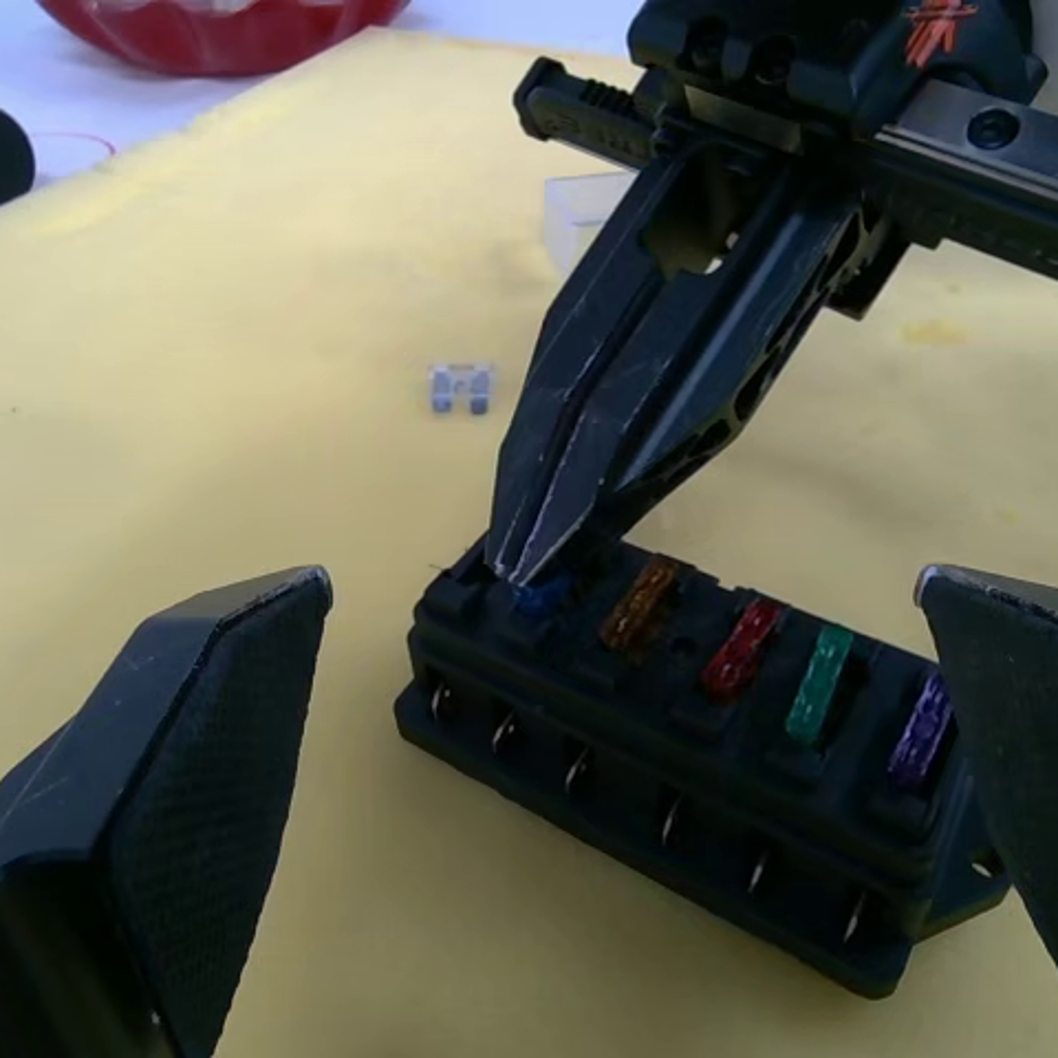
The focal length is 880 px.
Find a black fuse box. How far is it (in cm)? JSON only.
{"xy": [792, 838], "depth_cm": 12.4}
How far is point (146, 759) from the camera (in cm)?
6.2
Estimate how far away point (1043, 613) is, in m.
0.080
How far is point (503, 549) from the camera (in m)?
0.142
